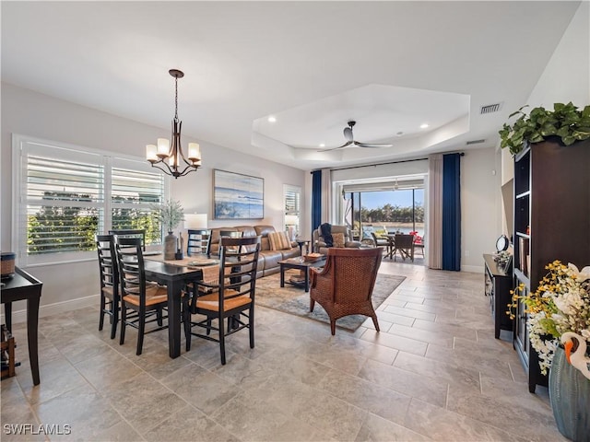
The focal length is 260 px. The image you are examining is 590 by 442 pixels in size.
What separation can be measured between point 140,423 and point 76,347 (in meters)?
1.47

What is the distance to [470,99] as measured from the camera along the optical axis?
3.45m

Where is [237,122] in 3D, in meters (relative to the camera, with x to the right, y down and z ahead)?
(-0.96, -1.64, 4.31)

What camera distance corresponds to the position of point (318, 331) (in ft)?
9.37

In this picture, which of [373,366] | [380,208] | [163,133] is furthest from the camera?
[380,208]

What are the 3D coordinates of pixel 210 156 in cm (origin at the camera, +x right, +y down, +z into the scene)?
(-177, -136, 541)

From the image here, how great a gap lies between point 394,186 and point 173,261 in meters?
7.41

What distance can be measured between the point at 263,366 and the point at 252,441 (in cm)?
73

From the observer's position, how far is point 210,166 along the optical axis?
5.42 metres

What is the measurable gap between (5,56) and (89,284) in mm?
2775

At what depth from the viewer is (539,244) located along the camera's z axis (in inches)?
71.6

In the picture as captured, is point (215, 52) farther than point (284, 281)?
No

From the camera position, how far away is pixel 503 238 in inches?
141

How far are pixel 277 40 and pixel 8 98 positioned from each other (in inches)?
129

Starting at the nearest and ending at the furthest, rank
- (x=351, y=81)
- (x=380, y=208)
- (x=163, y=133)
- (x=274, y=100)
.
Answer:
(x=351, y=81), (x=274, y=100), (x=163, y=133), (x=380, y=208)

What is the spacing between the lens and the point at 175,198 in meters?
4.75

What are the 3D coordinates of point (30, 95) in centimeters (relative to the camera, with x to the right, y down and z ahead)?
(-326, -155, 319)

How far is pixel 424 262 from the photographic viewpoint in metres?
7.04

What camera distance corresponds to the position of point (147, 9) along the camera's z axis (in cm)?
196

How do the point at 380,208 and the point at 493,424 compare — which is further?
the point at 380,208

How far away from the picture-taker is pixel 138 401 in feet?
5.85

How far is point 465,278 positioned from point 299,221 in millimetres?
4446

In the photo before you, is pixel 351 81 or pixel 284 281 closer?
pixel 351 81
